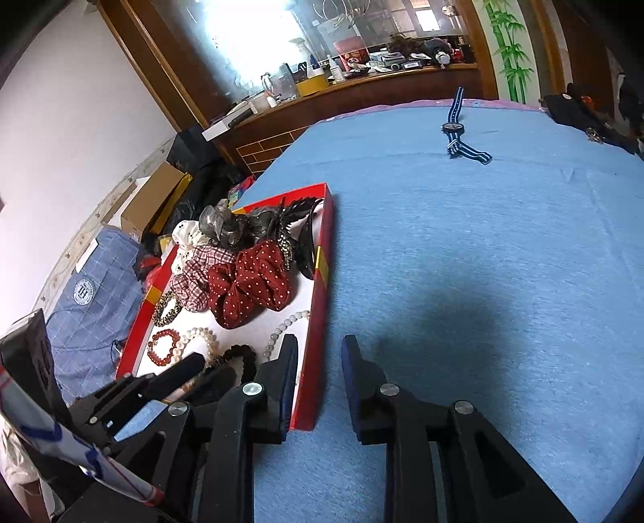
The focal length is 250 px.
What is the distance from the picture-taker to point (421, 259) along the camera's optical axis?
0.658 ft

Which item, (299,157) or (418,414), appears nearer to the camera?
(418,414)

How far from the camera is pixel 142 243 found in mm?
927

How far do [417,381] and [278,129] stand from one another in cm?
97.9

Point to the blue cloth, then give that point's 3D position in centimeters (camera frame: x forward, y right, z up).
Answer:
(483, 250), at (17.8, 14.3, 2.4)

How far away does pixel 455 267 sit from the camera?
0.181 metres

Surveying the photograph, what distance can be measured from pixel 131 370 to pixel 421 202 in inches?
16.30

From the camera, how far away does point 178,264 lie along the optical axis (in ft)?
1.004

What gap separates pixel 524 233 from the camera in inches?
6.55

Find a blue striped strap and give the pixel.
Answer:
(454, 138)

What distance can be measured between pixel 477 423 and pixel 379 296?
0.143 m

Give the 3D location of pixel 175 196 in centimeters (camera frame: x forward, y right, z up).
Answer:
(91.7, -62.5, 35.7)

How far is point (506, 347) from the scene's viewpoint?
12.6 centimetres

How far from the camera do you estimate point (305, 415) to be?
144 mm

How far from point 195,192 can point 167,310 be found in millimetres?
851

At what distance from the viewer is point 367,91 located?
58.5 cm

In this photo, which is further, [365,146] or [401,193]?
[365,146]

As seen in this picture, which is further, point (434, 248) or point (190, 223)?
point (190, 223)

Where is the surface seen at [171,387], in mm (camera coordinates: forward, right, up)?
(149, -110, -82)
